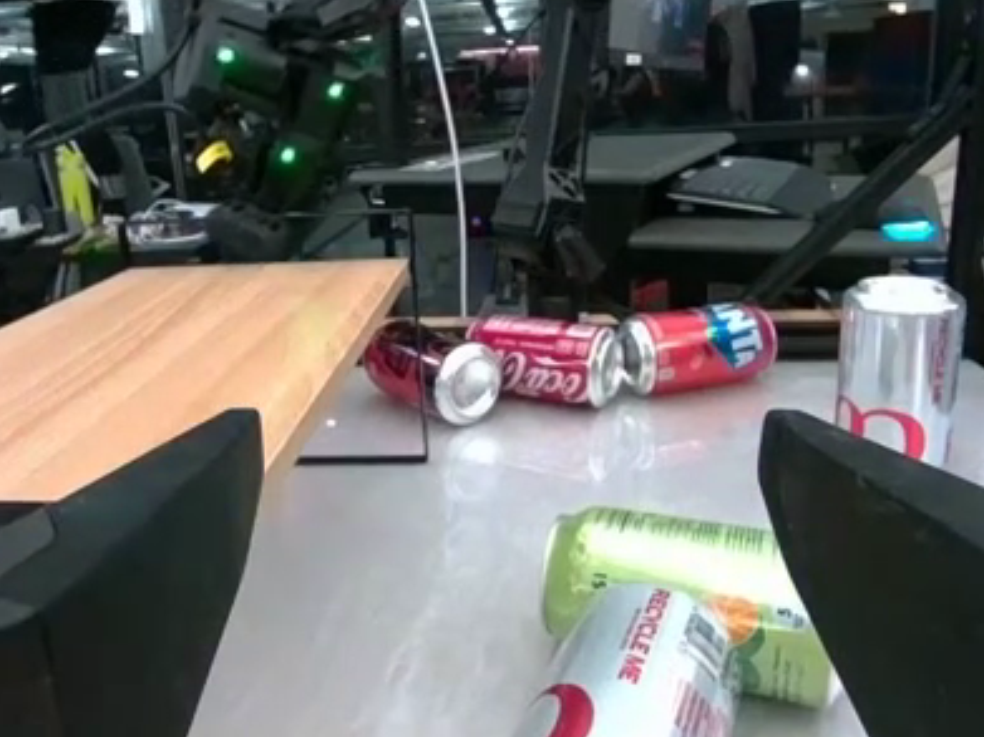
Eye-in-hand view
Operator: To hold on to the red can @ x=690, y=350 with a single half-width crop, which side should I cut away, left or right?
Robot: Left.
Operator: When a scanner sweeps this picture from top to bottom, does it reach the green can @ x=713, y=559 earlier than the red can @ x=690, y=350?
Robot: No.
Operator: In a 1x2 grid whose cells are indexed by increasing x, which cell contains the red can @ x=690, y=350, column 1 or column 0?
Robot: Column 1.
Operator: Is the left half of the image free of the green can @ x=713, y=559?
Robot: Yes.
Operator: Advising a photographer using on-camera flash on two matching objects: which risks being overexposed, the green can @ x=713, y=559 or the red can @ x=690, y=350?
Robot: The green can.
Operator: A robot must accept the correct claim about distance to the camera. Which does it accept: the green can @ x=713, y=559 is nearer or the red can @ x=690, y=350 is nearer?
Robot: The green can is nearer.
